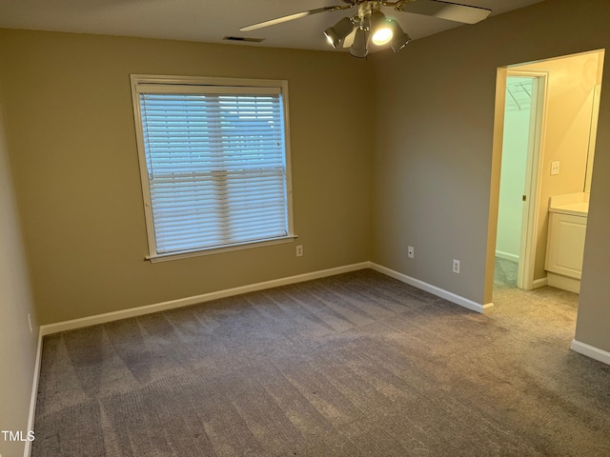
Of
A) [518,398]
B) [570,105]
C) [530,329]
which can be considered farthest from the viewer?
[570,105]

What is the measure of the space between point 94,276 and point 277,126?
83.5 inches

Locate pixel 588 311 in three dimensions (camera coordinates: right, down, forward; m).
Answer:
(1.88, 0.55, 2.80)

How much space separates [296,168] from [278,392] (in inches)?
92.1

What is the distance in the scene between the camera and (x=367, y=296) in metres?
4.05

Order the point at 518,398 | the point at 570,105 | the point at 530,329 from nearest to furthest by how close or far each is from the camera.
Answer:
the point at 518,398
the point at 530,329
the point at 570,105

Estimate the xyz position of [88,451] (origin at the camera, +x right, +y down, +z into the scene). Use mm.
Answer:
(-1078, 1112, 2102)

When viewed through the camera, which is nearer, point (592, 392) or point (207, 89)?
point (592, 392)

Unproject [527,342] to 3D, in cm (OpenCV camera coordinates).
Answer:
(161, 83, 306)

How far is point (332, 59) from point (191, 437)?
357 cm

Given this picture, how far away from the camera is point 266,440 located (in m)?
2.16

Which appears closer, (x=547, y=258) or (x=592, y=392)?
(x=592, y=392)

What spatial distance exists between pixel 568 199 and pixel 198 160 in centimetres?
347

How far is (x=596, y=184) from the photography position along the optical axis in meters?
2.64

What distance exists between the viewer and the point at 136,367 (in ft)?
9.44

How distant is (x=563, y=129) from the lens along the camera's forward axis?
3.85 m

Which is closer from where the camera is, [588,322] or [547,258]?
[588,322]

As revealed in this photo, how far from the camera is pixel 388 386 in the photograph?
258 centimetres

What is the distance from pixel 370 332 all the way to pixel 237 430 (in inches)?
55.0

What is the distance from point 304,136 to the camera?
4242 mm

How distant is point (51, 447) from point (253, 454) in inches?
40.4

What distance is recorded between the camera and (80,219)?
11.2 ft

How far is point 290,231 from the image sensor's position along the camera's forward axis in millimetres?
4352
